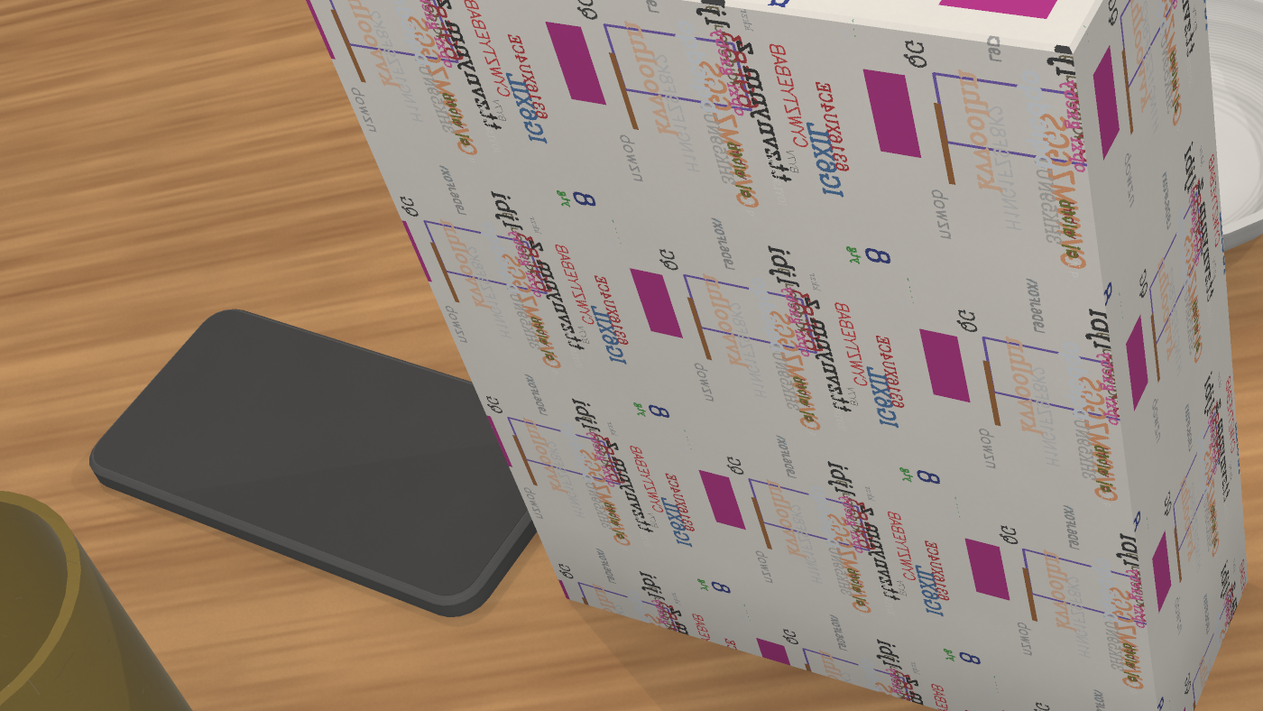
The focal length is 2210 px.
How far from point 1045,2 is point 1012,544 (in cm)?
13.6

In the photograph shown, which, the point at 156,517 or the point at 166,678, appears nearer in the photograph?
the point at 166,678

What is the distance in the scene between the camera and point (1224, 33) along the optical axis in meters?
0.624

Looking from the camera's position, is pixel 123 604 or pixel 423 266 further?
pixel 123 604

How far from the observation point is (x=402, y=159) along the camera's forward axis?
0.450 meters

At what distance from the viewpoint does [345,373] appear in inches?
24.72

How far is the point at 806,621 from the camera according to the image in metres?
0.511

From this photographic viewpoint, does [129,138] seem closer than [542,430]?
No

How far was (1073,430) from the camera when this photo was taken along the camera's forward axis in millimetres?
410

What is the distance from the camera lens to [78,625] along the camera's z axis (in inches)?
18.35

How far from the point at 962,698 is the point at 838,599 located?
0.038 metres

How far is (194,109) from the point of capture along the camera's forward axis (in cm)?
74.8

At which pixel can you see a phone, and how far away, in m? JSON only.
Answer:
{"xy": [326, 460], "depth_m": 0.606}

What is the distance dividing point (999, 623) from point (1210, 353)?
0.242 feet

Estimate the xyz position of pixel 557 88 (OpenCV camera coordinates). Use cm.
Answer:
(-1.4, -4.9, 40.9)

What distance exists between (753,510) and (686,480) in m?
0.016

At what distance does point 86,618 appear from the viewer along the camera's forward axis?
46.9 centimetres

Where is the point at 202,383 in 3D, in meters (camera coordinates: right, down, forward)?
(-0.124, 0.008, 0.640)
